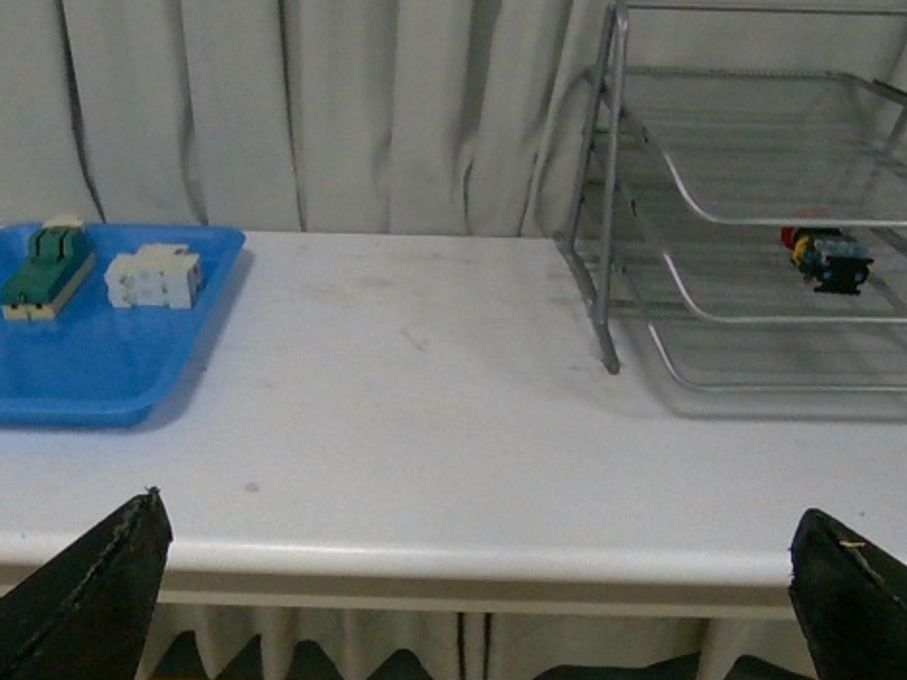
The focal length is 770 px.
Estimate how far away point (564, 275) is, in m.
0.763
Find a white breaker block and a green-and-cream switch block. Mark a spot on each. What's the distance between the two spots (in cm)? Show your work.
White breaker block: pixel (151, 277), depth ≈ 67.8 cm
Green-and-cream switch block: pixel (47, 269), depth ≈ 69.4 cm
Offset in the image plane ≈ 10.1 cm
Depth offset = 69.4 - 67.8 = 1.6 cm
Total distance = √(offset in the image plane² + depth offset²) = √(10.1² + 1.6²) = 10.2 cm
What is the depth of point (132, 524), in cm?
9.0
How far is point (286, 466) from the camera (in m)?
0.513
